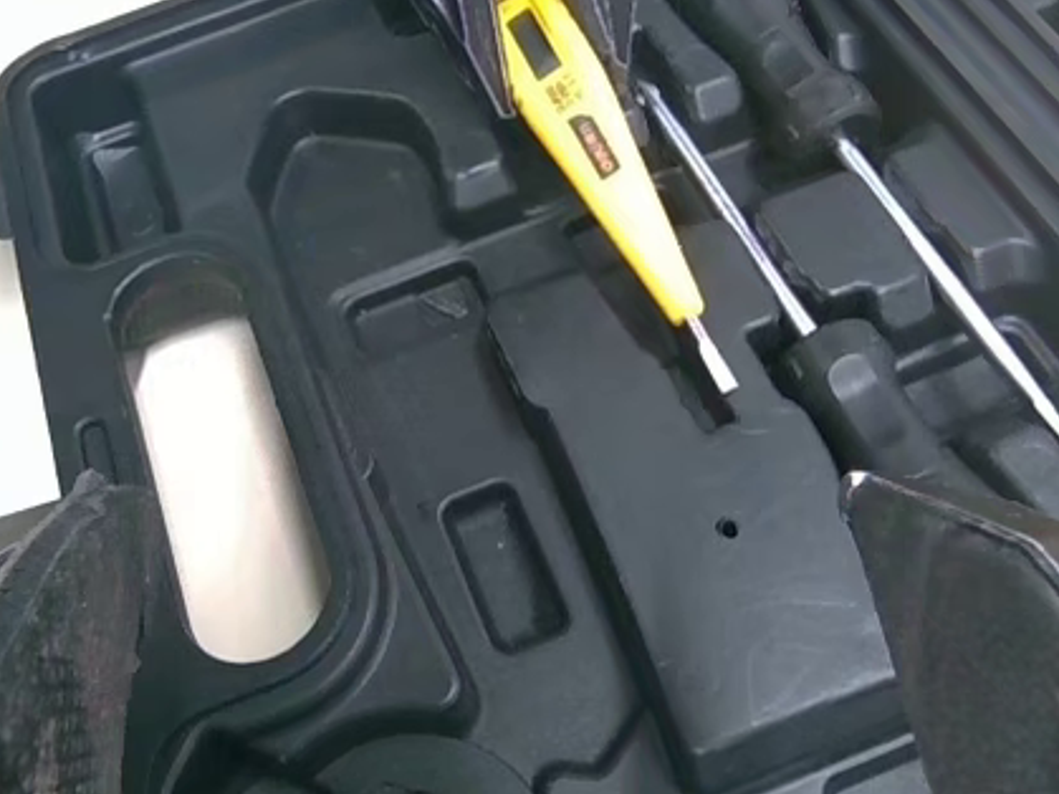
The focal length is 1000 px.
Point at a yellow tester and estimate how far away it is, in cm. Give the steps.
Location: (564, 92)
Opposite edges: (539, 137), (615, 96)
Apparent span = √((615 - 539)² + (137 - 96)²) = 86 px
Actual span ≈ 1.6 cm
Distance = focal length × actual span / apparent span = 1000 × 1.6 / 86 = 18.6 cm
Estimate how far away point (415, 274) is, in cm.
20.2
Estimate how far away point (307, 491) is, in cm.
17.0
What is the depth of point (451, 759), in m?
0.153
